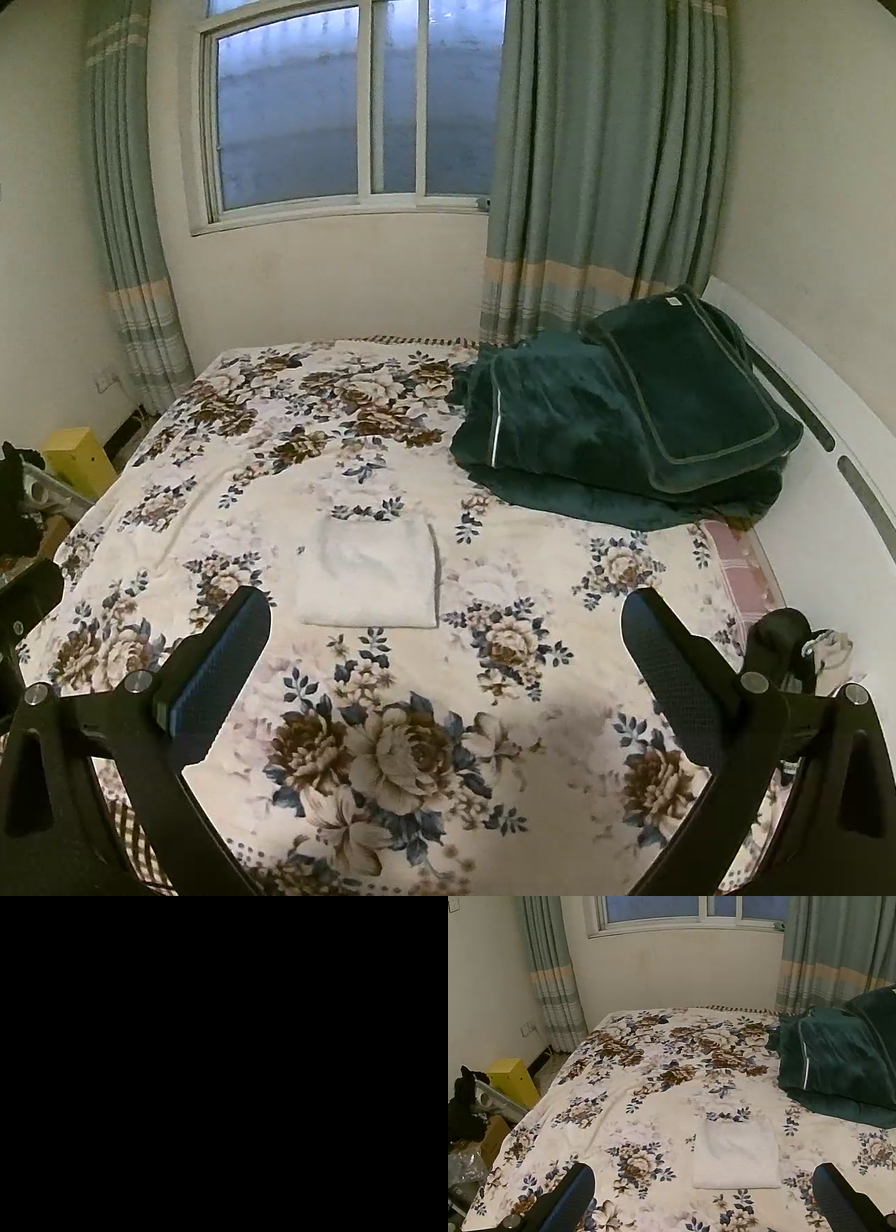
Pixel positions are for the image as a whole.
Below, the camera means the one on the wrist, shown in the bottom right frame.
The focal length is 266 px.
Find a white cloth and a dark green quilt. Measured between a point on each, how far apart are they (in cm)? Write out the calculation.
White cloth: at (736, 1155), depth ≈ 79.0 cm
Dark green quilt: at (868, 1062), depth ≈ 83.9 cm
Difference in the image plane ≈ 59.8 cm
Depth difference = 83.9 − 79.0 = 4.9 cm
Total distance = √(difference in the image plane² + depth difference²) = √(59.8² + 4.9²) = 60.0 cm
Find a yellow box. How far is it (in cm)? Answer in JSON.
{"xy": [512, 1080], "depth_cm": 140.0}
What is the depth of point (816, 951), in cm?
126.2
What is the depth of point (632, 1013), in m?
1.49
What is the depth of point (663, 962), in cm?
157.2
